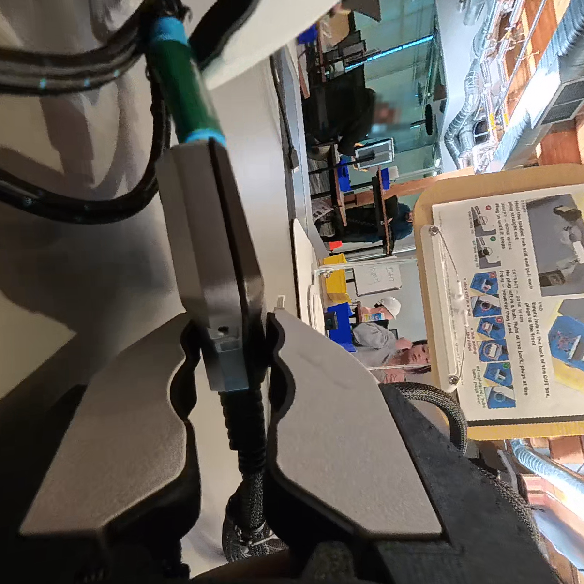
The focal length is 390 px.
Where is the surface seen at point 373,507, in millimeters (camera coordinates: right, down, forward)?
(14, 37, 65)

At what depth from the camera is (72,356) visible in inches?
4.16

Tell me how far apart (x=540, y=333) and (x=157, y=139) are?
52.4 cm

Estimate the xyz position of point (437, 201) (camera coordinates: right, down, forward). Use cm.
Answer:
(18.5, -11.3, 56.9)

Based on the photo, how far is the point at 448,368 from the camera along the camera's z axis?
0.502 meters

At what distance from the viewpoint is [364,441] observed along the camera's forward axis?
0.257 ft

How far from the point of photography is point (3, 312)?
0.285 feet

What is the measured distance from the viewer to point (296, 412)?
8.4 cm

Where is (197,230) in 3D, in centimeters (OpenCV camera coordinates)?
(-2.2, -1.3, 8.7)

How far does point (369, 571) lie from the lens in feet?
0.196

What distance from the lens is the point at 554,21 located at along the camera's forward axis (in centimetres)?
517.7

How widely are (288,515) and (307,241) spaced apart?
0.501 meters

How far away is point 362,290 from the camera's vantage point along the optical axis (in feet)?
9.734

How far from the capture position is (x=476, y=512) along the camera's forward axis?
0.218 ft
